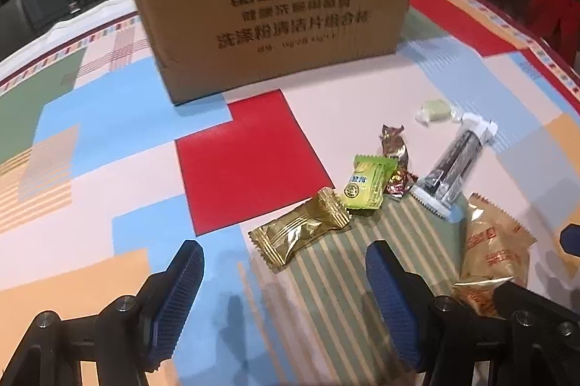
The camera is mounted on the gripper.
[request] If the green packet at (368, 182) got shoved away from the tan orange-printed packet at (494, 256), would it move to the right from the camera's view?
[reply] no
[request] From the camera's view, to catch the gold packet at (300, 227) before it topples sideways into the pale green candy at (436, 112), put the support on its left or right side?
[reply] right
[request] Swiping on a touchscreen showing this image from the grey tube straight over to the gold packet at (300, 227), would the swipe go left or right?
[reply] left
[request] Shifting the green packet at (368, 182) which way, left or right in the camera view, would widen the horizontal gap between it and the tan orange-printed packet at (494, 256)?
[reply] left
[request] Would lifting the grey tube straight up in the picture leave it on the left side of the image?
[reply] no
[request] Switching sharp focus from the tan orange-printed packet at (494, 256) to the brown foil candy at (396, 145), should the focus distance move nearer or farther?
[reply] farther
